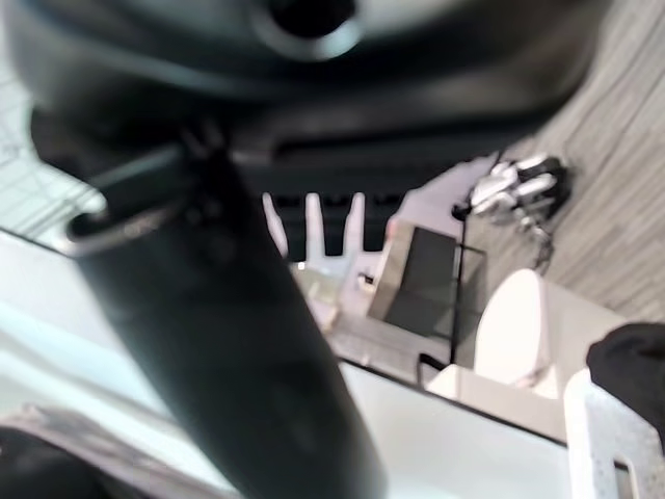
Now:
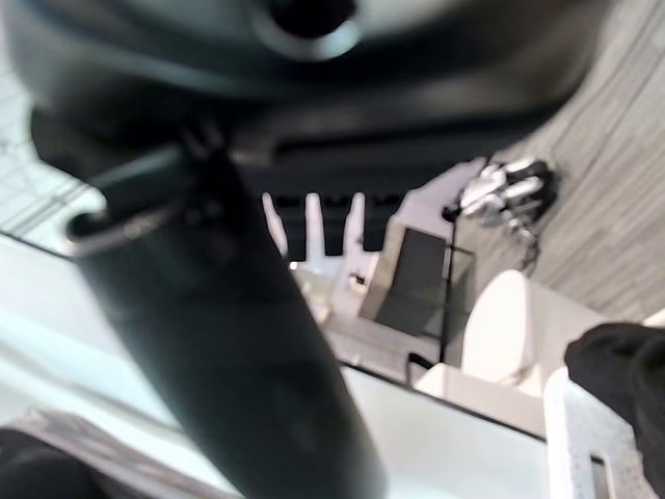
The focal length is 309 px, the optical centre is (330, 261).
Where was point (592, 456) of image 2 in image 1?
[616, 462]
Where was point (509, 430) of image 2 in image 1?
[528, 435]
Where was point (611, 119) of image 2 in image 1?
[626, 113]
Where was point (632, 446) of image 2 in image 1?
[657, 452]
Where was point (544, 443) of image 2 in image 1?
[565, 448]
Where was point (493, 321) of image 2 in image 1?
[506, 322]
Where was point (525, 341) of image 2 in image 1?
[540, 342]
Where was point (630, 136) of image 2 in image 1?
[646, 131]
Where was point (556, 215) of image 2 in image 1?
[570, 213]
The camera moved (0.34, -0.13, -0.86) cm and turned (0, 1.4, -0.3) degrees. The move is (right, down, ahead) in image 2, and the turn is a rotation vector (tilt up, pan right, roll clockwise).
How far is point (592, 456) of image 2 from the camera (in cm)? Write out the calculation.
Same point in image 1: (616, 462)
Lens distortion: small
With the camera's turn undone = (616, 462) rotated by (0, -1.4, 0.3) degrees = (601, 459)
Parallax in x = 601 - 592 = 9 px, too small to triangulate
Depth by eye ≈ 33.1 cm
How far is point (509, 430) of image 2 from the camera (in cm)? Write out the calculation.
Same point in image 1: (528, 435)
Lens distortion: small
With the camera's turn undone = (528, 435) rotated by (0, -1.4, 0.3) degrees = (517, 433)
Parallax in x = 517 - 509 = 8 px, too small to triangulate
Depth by eye ≈ 36.9 cm
